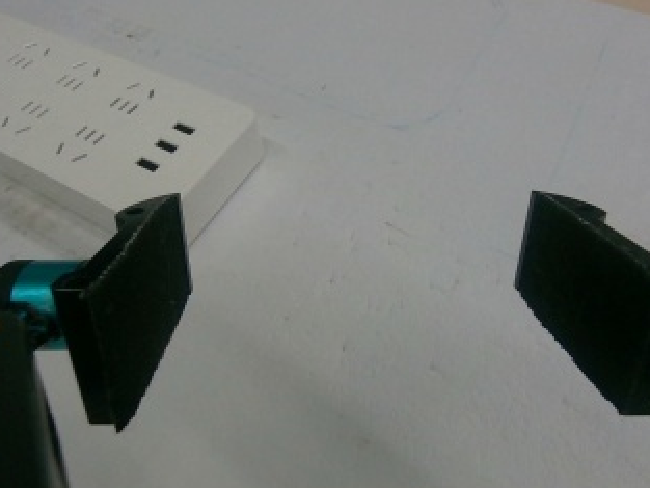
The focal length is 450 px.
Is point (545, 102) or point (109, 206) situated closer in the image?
point (109, 206)

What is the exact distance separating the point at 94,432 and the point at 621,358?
184 mm

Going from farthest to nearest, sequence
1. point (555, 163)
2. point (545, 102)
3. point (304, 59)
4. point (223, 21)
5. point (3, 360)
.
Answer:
1. point (223, 21)
2. point (304, 59)
3. point (545, 102)
4. point (555, 163)
5. point (3, 360)

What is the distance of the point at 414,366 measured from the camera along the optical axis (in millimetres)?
192

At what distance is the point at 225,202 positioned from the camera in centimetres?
24.1

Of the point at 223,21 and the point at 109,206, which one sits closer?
the point at 109,206

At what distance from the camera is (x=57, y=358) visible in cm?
19.6

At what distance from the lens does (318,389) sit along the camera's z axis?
18.8 centimetres

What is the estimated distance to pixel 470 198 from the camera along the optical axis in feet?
0.792

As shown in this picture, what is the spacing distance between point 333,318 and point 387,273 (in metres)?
0.035

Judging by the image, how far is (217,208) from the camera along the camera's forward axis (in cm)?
23.3

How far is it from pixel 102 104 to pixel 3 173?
2.87 inches

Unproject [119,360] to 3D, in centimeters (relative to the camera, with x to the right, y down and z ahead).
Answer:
(-3.6, 2.0, 7.8)

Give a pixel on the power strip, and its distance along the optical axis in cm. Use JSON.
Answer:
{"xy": [73, 121], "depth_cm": 23.5}

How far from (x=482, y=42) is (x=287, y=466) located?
0.972 feet

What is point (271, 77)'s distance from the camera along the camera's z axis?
0.978 ft

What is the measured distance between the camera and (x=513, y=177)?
9.80 inches

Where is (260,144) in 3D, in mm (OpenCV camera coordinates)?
(-35, -55, 248)
